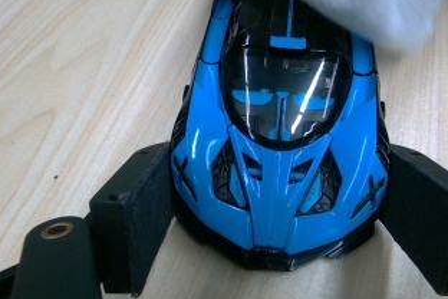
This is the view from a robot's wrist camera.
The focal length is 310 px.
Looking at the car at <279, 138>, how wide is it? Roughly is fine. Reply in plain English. Roughly 2 in.
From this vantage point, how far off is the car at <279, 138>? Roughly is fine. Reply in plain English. Close to 3 in.
